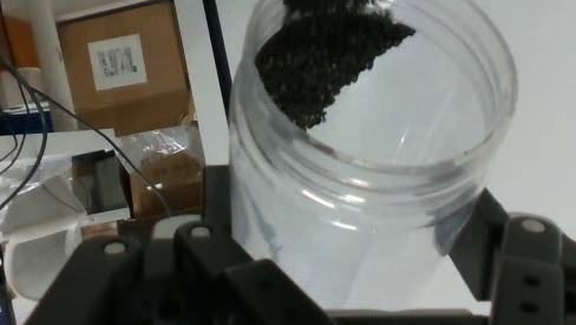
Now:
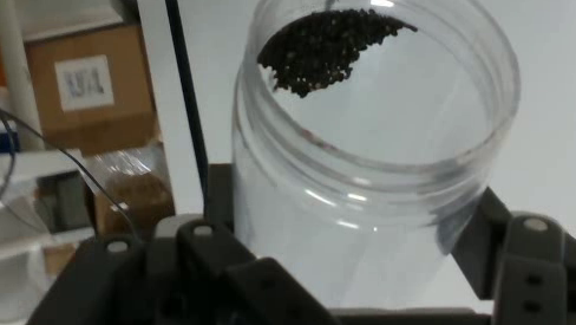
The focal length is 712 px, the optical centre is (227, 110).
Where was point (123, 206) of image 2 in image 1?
[158, 186]
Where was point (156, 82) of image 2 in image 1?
[189, 59]
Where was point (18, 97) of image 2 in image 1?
[50, 77]
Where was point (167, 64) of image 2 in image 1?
[199, 40]
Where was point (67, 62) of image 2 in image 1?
[100, 41]
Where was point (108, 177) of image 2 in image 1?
[142, 157]
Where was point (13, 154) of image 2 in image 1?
[45, 134]
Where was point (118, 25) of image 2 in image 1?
[150, 2]
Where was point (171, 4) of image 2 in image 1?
out of view
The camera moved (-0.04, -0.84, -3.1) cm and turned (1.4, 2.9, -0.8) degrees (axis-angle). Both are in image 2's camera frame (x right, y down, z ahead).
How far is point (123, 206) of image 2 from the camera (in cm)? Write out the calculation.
Match in image 1: (158, 186)
Lens distortion: small
With the camera's turn undone = (158, 186) rotated by (-1.4, -2.9, 0.8) degrees = (120, 203)
Disparity in x = 120 - 123 = -3 px, too small to triangulate
Depth by eye ≈ 149.9 cm
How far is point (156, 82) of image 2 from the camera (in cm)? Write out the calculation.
Match in image 1: (189, 59)
Lens distortion: small
With the camera's turn undone = (189, 59) rotated by (-1.4, -2.9, 0.8) degrees = (153, 76)
Disparity in y = 76 - 82 = -6 px, too small to triangulate
Depth by eye ≈ 115.1 cm
